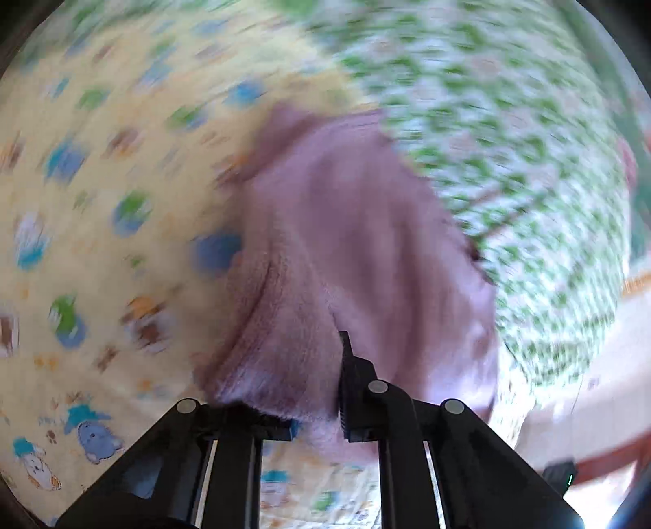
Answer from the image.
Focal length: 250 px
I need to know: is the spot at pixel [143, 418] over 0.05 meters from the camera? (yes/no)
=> Yes
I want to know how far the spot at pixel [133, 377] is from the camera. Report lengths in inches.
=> 4.7 inches
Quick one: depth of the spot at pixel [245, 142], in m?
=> 0.204 meters
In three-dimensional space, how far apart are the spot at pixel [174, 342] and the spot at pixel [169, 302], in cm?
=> 2.8 centimeters
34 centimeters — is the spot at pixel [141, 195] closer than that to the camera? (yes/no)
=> Yes
